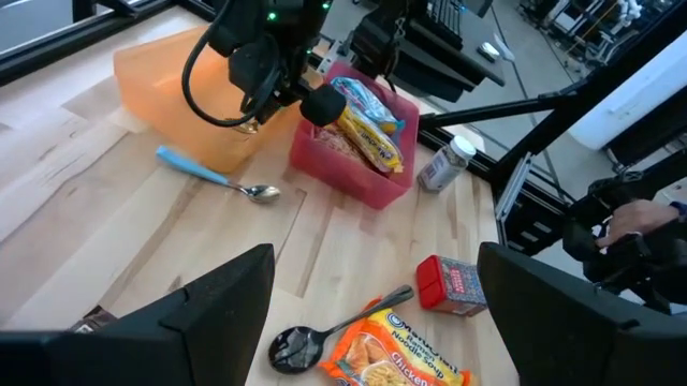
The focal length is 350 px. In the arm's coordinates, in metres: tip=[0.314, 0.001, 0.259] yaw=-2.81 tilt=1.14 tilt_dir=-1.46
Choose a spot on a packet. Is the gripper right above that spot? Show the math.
Packet: pixel (382, 357)
Where the gripper would land: below the picture
Gap right in the picture: about 0.148 m
Gap up in the picture: about 0.057 m
Picture right, in the arm's axes = (cos(yaw), sin(yaw)) = (cos(-2.81), sin(-2.81)) = (-0.946, -0.326)
Picture up, in the arm's axes = (-sin(yaw), cos(yaw)) = (0.326, -0.946)
Move = gap right * picture right + gap up * picture up = 0.148 * (-0.946, -0.326) + 0.057 * (0.326, -0.946) = (-0.121, -0.102) m
New position = tip + move = (0.314, 0.001) + (-0.121, -0.102) = (0.193, -0.101) m
Distance to move = sqrt((-0.121)^2 + (-0.102)^2) = 0.158 m
Lined up (within 0.02 m)? 0.158 >= 0.02, so no
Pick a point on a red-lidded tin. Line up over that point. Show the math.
Red-lidded tin: pixel (449, 287)
Where the gripper would land: below the picture
Gap right in the picture: about 0.247 m
Gap up in the picture: about 0.154 m
Picture right, in the arm's axes = (cos(yaw), sin(yaw)) = (cos(-2.81), sin(-2.81)) = (-0.946, -0.326)
Picture up, in the arm's axes = (-sin(yaw), cos(yaw)) = (0.326, -0.946)
Move = gap right * picture right + gap up * picture up = 0.247 * (-0.946, -0.326) + 0.154 * (0.326, -0.946) = (-0.183, -0.226) m
New position = tip + move = (0.314, 0.001) + (-0.183, -0.226) = (0.131, -0.225) m
Distance to move = sqrt((-0.183)^2 + (-0.226)^2) = 0.291 m
Lined up before the move (within 0.02 m)? 0.291 >= 0.02, so no
